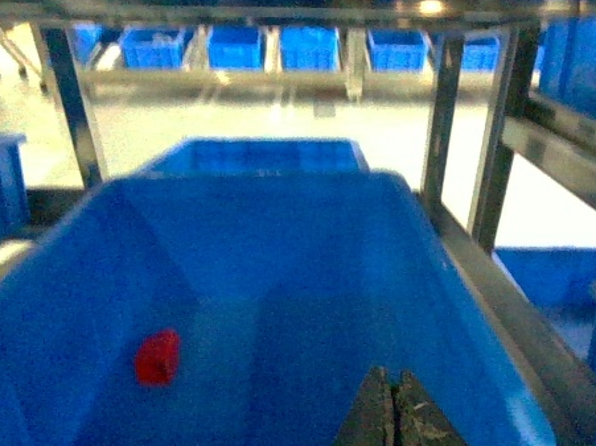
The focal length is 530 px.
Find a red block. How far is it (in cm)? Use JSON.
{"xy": [157, 358], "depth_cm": 51.4}
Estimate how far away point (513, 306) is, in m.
0.659
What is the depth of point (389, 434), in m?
0.081
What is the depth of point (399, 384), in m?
0.092
